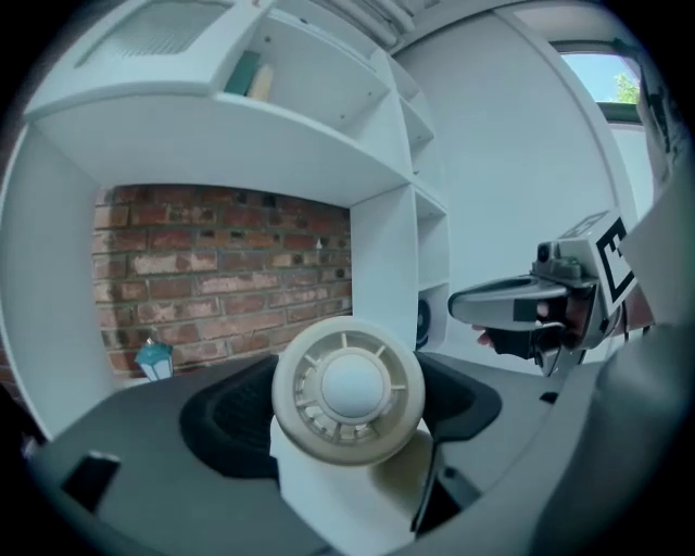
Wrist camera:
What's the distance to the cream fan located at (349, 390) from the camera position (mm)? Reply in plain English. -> The picture puts the cream fan located at (349, 390) at a depth of 68 mm.
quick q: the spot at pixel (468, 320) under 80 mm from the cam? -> no
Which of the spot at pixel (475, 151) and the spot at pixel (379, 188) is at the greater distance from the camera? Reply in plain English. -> Comparing how far the spot at pixel (475, 151) and the spot at pixel (379, 188) are from the camera, the farther is the spot at pixel (475, 151).
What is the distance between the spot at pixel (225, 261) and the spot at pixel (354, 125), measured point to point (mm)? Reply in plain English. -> From the spot at pixel (225, 261) to the spot at pixel (354, 125) it is 609 mm.
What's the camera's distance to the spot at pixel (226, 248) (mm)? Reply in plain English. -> The spot at pixel (226, 248) sits 385 mm from the camera.
